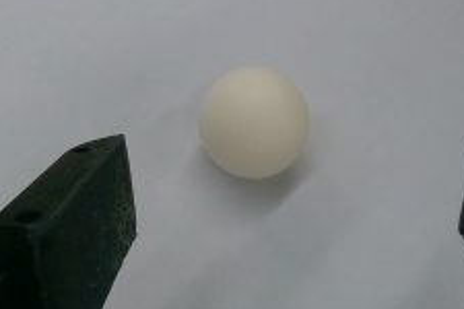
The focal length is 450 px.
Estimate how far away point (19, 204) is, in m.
0.075
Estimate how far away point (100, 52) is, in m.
0.193
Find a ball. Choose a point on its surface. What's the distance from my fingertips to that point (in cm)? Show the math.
Where the fingertips would meet: at (289, 182), depth ~ 10.8 cm
Ball: at (254, 122), depth ~ 14.6 cm
Ahead = object depth - fingertip depth = 14.6 - 10.8 = 3.8 cm
Right of the fingertips ~ -1.0 cm
Down from the fingertips ~ -2.1 cm
Straight-line distance = sqrt(ahead**2 + right**2 + down**2) = sqrt(3.8**2 + (-1.0)**2 + (-2.1)**2) = 4.5 cm
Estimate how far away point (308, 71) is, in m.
0.202
